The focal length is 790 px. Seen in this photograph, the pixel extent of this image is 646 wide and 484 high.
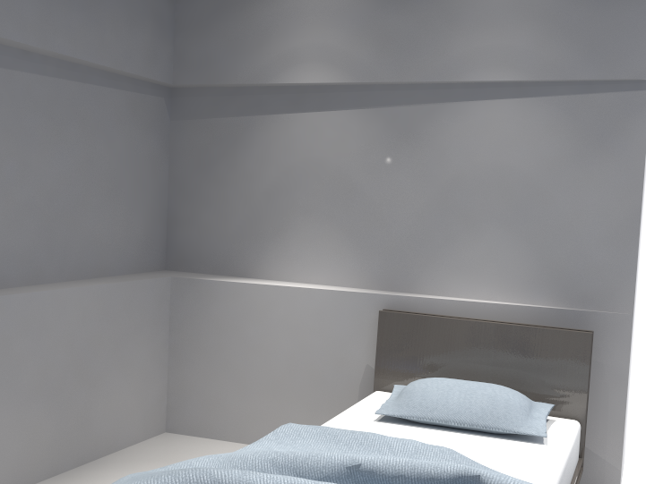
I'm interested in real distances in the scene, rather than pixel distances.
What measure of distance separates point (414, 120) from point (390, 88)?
22 centimetres

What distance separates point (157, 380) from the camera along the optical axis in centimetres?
441

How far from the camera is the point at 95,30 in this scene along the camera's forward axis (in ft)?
12.9

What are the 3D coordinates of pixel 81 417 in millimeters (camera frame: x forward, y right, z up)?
(3881, -1194, -867)

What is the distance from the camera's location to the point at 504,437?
3302 millimetres

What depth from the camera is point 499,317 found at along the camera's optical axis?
3969mm

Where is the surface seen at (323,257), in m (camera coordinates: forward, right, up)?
(4.41, 0.00, -0.08)

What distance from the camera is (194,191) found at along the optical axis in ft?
15.5

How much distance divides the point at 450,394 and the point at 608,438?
3.14 ft

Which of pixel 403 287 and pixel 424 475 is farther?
pixel 403 287

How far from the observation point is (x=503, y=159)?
158 inches

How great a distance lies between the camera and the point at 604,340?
3.84 metres

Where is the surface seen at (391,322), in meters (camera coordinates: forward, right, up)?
(4.03, 0.34, -0.41)

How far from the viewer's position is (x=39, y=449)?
364cm

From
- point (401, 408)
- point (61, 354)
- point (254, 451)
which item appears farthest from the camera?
point (61, 354)

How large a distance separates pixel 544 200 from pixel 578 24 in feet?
2.78

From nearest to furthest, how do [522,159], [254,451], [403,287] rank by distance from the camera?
1. [254,451]
2. [522,159]
3. [403,287]

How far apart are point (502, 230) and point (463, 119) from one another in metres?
0.60

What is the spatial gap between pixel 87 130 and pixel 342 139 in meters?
1.35

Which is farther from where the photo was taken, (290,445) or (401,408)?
(401,408)

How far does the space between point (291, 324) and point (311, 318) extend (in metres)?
0.12

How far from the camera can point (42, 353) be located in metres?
3.62

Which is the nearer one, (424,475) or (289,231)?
(424,475)
